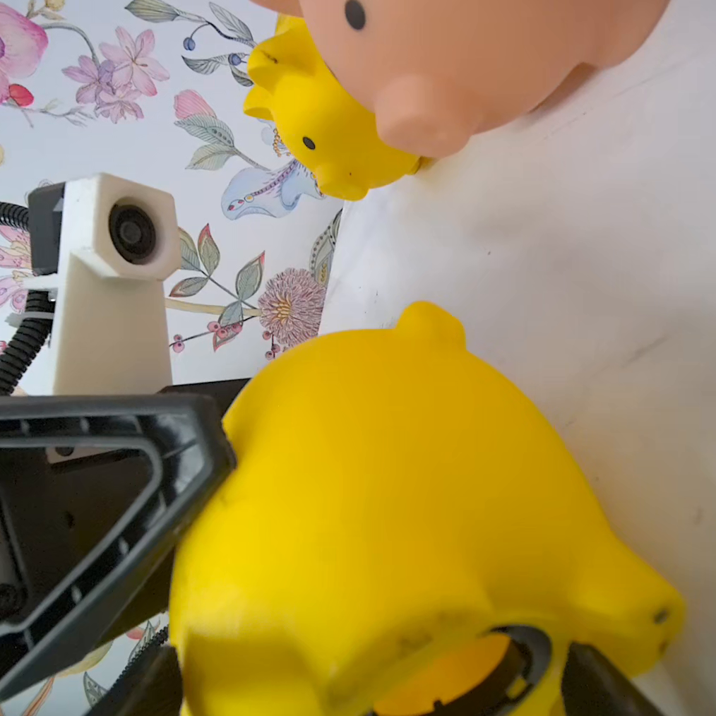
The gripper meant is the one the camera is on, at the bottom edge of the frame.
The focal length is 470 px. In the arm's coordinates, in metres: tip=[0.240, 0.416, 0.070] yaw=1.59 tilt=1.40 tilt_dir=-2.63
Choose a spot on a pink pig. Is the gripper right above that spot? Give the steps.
Pink pig: at (448, 66)
Where the gripper would land: (371, 676)
Error right in the image ≈ 0.053 m
Error up in the image ≈ 0.129 m
Image right, in the arm's axes = (cos(yaw), sin(yaw)) = (cos(1.59), sin(1.59)) = (-0.019, 1.000)
Image up, in the arm's axes = (-sin(yaw), cos(yaw)) = (-1.000, -0.019)
Move = error right · image right + error up · image up = 0.053 · (-0.019, 1.000) + 0.129 · (-1.000, -0.019) = (-0.130, 0.051) m
Target = tip + move = (0.240, 0.416) + (-0.130, 0.051) = (0.110, 0.467) m
Length of the move = √((-0.130)² + 0.051²) = 0.140 m
Lined up (within 0.02 m)? 0.140 ≥ 0.02, so no
